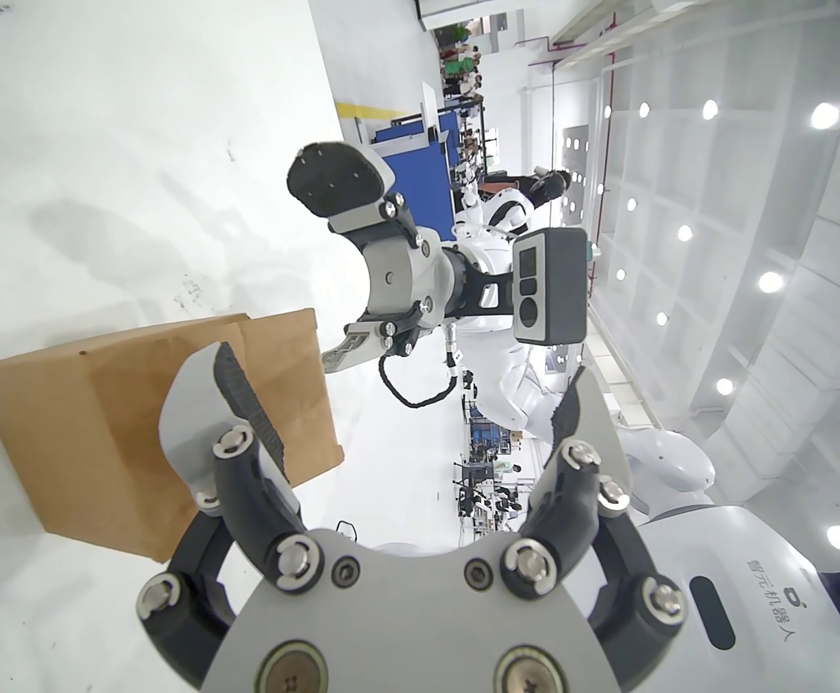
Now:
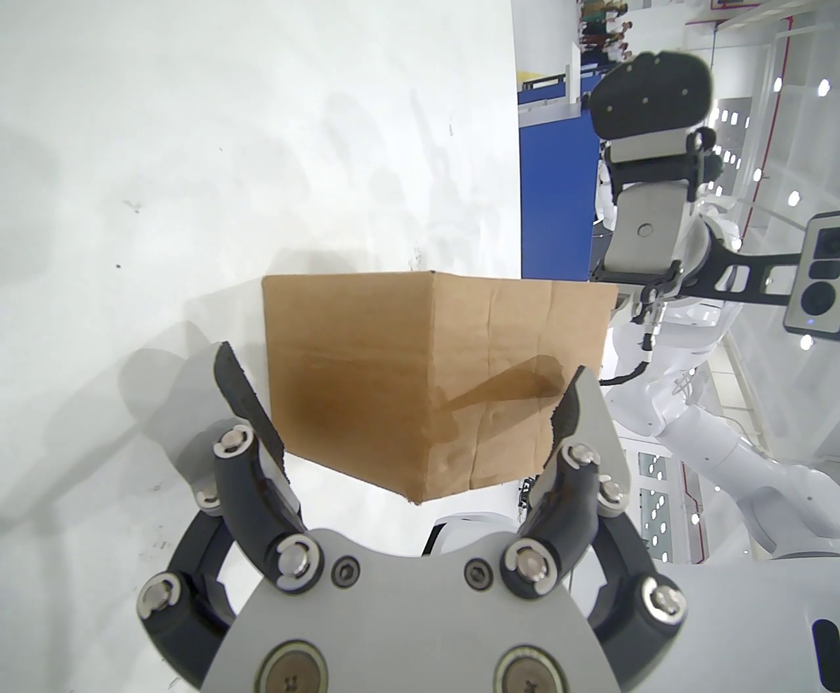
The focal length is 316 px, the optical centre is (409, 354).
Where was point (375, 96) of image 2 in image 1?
[84, 124]
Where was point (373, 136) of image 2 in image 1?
[84, 165]
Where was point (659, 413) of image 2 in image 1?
[517, 407]
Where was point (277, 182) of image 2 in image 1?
out of view
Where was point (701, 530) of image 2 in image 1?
hidden
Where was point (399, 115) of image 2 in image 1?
[133, 142]
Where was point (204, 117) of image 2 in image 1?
out of view
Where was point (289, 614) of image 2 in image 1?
on the gripper
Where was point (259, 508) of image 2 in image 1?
on the gripper
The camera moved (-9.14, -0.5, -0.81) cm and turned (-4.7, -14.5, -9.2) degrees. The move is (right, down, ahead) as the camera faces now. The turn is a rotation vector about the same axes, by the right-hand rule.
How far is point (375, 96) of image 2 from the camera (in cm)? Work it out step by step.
Same point in image 1: (84, 124)
Lens distortion: too large to triangulate
Depth by eye ≈ 18.5 cm
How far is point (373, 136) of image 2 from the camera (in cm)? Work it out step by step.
Same point in image 1: (84, 165)
Lens distortion: too large to triangulate
Depth by eye ≈ 18.8 cm
